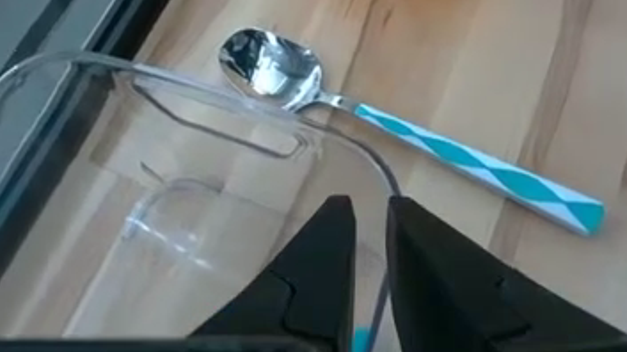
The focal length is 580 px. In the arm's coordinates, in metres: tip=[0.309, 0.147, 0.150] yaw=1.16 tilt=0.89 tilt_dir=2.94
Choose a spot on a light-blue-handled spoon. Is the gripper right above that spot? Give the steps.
Light-blue-handled spoon: pixel (411, 132)
Going straight down, the gripper lands at: (433, 343)
Gap right in the image ≈ -0.001 m
Gap up in the image ≈ 0.091 m
Image right, in the arm's axes = (cos(yaw), sin(yaw)) = (cos(1.16), sin(1.16)) = (0.399, 0.917)
Image up, in the arm's axes = (-sin(yaw), cos(yaw)) = (-0.917, 0.399)
Move = gap right × image right + gap up × image up = -0.001 × (0.399, 0.917) + 0.091 × (-0.917, 0.399) = (-0.084, 0.035) m
Target = tip + move = (0.309, 0.147) + (-0.084, 0.035) = (0.225, 0.182) m
Length of the move = √((-0.084)² + 0.035²) = 0.091 m
Lined up (within 0.02 m)? 0.091 ≥ 0.02, so no
